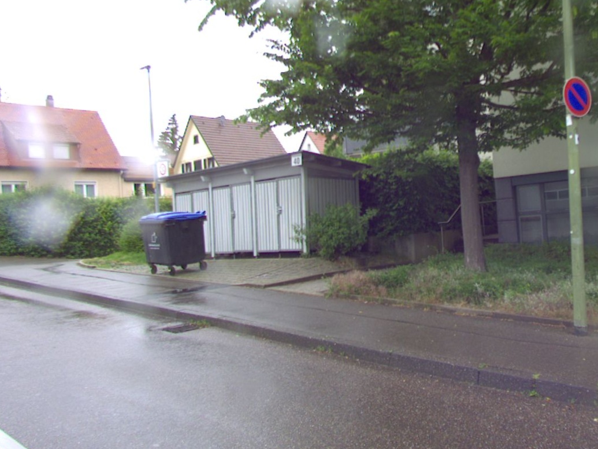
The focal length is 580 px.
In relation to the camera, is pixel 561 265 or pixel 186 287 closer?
pixel 561 265

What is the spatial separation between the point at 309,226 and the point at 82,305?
4.60 m

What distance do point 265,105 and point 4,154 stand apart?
37.4 m

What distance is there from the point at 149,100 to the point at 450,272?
14396 mm

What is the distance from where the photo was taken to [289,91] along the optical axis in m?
9.01

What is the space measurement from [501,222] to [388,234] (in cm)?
268

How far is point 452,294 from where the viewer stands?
300 inches

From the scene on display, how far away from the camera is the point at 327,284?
1036 cm

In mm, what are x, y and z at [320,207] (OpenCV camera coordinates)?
(522, -371, 13058)

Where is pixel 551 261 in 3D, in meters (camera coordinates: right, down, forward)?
(4.47, 0.66, 9.73)

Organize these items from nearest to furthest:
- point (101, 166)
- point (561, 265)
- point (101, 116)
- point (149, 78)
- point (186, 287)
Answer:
1. point (561, 265)
2. point (186, 287)
3. point (149, 78)
4. point (101, 166)
5. point (101, 116)

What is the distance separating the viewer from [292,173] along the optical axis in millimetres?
13050

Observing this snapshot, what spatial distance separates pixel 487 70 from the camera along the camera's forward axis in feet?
23.0

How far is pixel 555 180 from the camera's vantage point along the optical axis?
12.0 metres

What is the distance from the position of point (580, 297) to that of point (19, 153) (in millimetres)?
43560

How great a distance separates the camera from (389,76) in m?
8.36

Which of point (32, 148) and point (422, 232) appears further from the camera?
point (32, 148)

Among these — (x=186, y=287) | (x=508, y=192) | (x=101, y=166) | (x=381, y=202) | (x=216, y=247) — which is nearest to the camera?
(x=186, y=287)

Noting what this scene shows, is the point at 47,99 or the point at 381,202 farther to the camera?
the point at 47,99

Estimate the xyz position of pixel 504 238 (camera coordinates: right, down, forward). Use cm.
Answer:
(475, 33, 1285)

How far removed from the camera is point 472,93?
7516 millimetres

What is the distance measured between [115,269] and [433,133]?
9.61 meters

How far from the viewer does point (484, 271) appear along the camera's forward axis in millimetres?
8534
